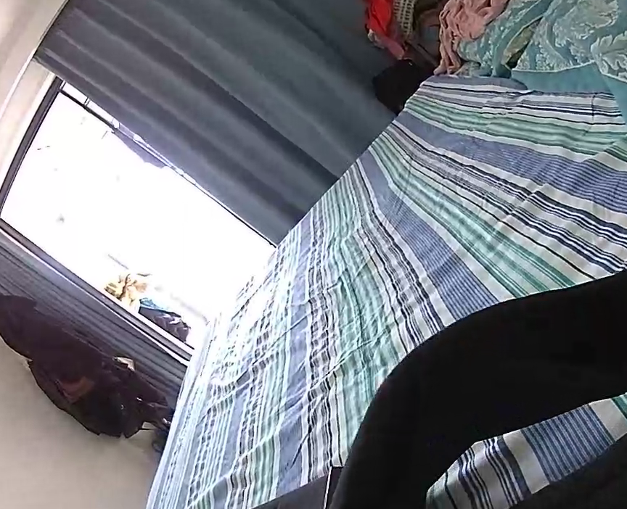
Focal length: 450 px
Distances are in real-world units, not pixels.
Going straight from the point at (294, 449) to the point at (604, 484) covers 1.5 feet.
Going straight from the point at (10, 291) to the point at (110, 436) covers 4.1 feet.
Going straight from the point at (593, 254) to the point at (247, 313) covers 4.1 feet.
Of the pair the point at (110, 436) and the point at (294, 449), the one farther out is the point at (110, 436).
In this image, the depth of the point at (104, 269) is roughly 10.7 feet.
